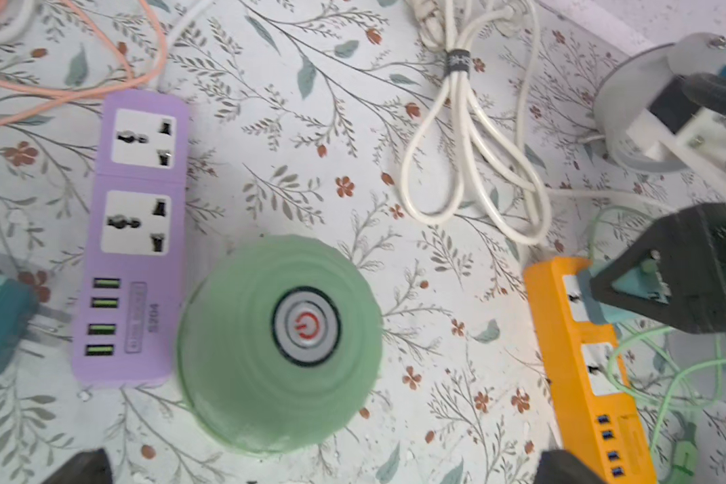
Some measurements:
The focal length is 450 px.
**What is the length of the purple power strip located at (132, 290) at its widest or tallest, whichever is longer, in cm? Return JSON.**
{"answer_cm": 15.5}

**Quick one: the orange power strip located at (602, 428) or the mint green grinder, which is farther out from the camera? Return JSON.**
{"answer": "orange power strip"}

